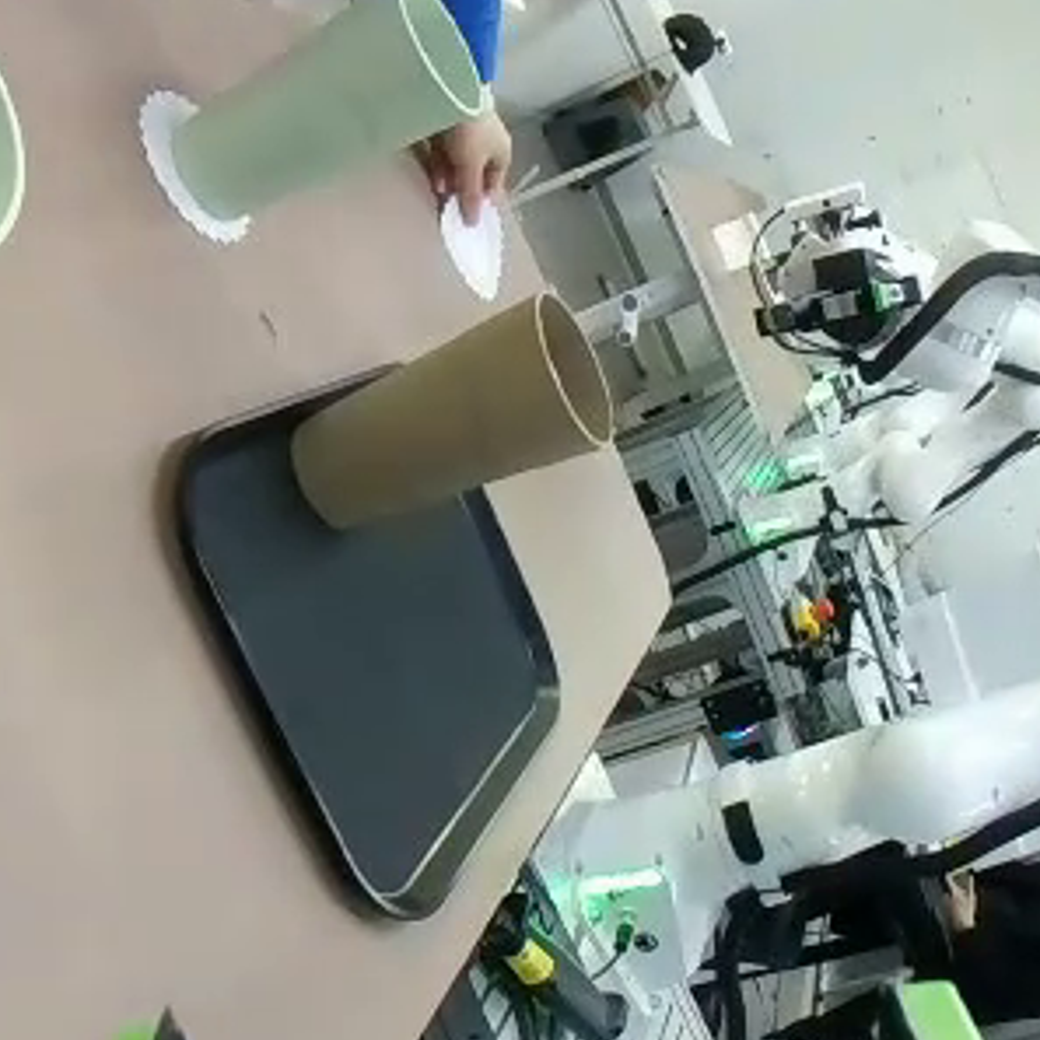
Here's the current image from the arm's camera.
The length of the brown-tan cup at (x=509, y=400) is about 0.166 metres.
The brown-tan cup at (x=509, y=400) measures 0.070 metres across.
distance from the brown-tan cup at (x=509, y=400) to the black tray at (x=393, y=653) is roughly 0.168 metres
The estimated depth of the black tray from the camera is 0.693 metres.
